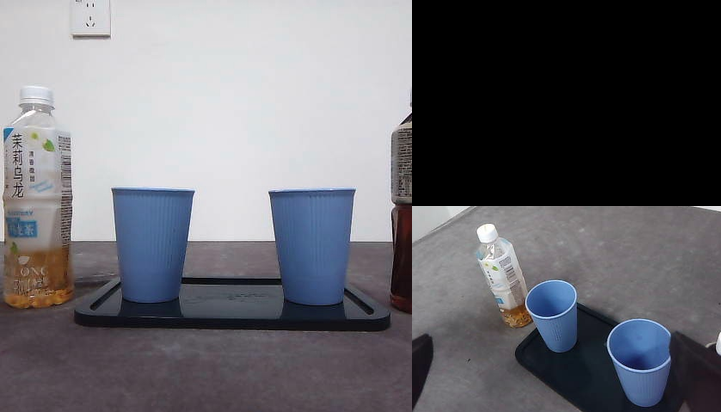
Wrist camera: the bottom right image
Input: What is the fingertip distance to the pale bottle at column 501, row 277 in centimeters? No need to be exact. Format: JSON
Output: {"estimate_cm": 42}
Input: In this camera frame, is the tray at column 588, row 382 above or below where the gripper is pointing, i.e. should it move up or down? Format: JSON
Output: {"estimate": "down"}
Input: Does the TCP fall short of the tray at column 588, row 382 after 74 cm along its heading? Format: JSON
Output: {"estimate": false}
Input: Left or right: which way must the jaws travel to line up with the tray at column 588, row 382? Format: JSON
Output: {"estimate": "right"}
